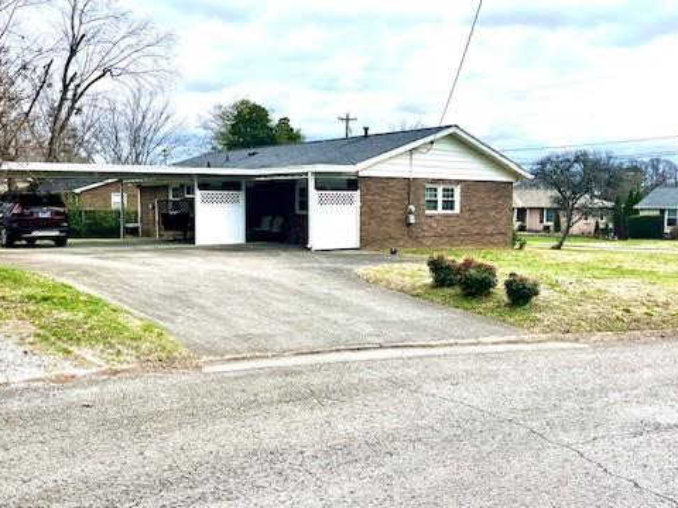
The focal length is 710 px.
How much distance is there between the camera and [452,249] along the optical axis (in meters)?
22.7

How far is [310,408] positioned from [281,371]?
137cm

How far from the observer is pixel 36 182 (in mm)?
21770

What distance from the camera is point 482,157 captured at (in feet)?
77.7

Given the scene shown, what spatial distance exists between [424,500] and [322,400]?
2.10 meters

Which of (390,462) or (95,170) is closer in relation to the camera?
(390,462)

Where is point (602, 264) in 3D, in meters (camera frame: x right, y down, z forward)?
(7.17, 0.29, 19.74)

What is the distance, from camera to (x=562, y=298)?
37.3ft

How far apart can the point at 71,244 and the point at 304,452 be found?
776 inches

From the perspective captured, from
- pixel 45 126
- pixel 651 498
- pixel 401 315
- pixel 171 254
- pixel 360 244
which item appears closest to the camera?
pixel 651 498

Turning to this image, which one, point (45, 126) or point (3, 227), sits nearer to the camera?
point (3, 227)

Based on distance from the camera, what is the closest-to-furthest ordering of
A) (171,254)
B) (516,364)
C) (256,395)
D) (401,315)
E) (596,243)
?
(256,395)
(516,364)
(401,315)
(171,254)
(596,243)

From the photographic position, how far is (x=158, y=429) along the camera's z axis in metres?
4.96

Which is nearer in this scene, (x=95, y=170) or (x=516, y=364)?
(x=516, y=364)

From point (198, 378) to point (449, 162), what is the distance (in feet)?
56.7

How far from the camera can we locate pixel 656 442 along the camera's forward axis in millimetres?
5060

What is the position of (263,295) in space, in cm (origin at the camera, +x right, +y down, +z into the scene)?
(-118, 65, 1109)

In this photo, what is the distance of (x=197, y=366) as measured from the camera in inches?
279

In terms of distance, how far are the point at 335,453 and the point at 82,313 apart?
4.87 metres

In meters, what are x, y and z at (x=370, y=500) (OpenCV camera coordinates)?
(0.17, 1.34, 3.89)

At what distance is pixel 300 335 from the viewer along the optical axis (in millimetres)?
8676

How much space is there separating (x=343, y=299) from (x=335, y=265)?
4391mm

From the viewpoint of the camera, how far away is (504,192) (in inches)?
963
